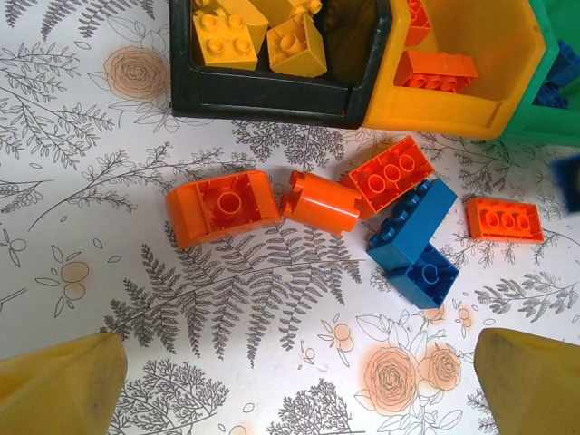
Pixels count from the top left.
Is the spot at pixel (3, 256) out past 0.12 m from the camera? Yes.
farther from camera: the spot at pixel (140, 62) or the spot at pixel (64, 368)? The spot at pixel (140, 62).
How far is the spot at pixel (546, 260) from where the picture was taken? 0.293 m.
Tell me if the spot at pixel (459, 62) is farther away than the spot at pixel (234, 130). Yes.
What's the range from the camera to the spot at pixel (385, 184)? 0.241 m.
